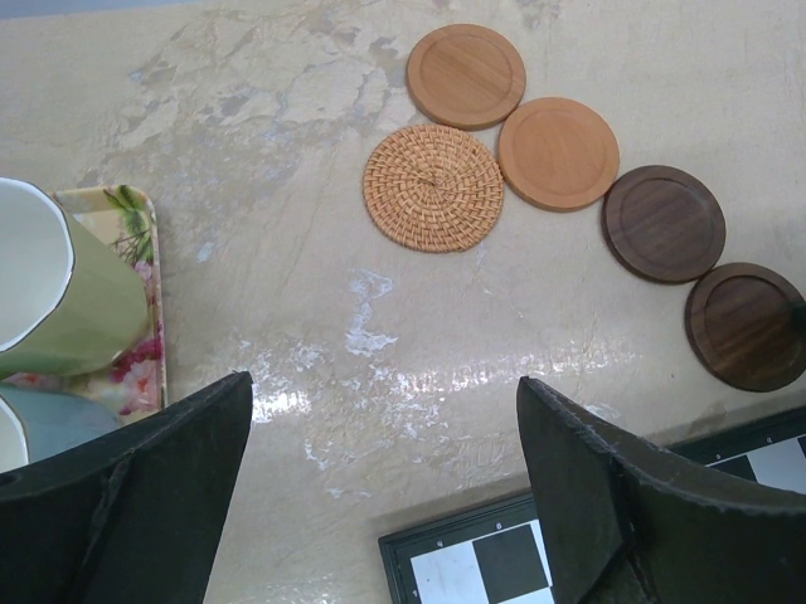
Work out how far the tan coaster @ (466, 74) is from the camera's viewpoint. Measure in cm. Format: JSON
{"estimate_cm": 36.6}
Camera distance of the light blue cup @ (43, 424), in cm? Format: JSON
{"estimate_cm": 20.7}
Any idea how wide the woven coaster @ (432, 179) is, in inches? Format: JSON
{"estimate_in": 3.9}
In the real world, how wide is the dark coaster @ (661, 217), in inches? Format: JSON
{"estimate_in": 3.6}
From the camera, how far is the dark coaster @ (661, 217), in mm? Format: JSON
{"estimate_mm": 348}
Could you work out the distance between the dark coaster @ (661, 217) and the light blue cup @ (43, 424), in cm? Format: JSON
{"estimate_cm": 38.2}
